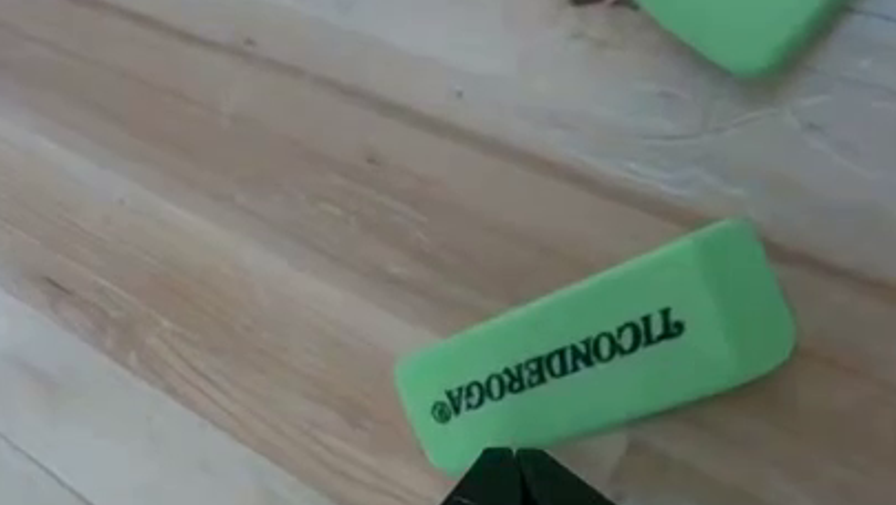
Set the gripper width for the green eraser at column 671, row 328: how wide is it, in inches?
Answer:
0.8
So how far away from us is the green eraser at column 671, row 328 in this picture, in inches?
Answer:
3.9
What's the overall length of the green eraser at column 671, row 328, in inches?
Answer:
2.3
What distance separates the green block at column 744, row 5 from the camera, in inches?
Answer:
3.4
